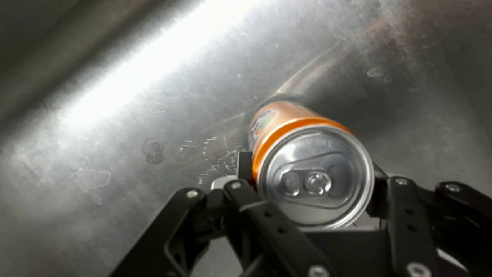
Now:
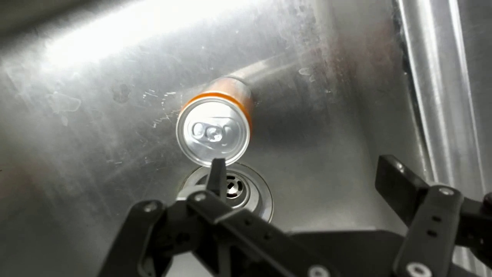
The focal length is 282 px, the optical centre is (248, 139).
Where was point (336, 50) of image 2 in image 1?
[412, 36]
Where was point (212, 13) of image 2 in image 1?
[242, 31]
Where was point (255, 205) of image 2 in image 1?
hidden
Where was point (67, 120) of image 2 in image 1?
[100, 197]
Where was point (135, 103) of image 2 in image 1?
[173, 161]
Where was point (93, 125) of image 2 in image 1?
[129, 198]
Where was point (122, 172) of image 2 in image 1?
hidden
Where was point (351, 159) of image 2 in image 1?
[461, 169]
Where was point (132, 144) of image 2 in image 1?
hidden
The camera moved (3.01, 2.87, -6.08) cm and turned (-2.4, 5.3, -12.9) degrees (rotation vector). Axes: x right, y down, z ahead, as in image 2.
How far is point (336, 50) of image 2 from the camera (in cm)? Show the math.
Same point in image 1: (412, 36)
Lens distortion: small
Corrected for the turn = (412, 36) rotated by (2.4, -5.3, 12.9) degrees = (400, 63)
Disparity in x = 400 - 336 = 64 px
Pixels from centre = 400 - 248 = 152 px
Depth = (focal length * move right - pixels from centre * move ahead) / disparity = (282 * 3.01 - 152 * (-6.08)) / 64 = (848.82 - (-924.16)) / 64 = 1772.98 / 64 = 27.7 cm
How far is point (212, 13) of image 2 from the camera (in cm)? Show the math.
Same point in image 1: (242, 31)
Lens distortion: small
Corrected for the turn = (242, 31) rotated by (2.4, -5.3, 12.9) degrees = (242, 16)
Disparity in x = 242 - 212 = 30 px
Pixels from centre = 242 - 248 = -6 px
Depth = (focal length * move right - pixels from centre * move ahead) / disparity = (282 * 3.01 - (-6) * (-6.08)) / 30 = (848.82 - 36.48) / 30 = 812.34 / 30 = 27.1 cm
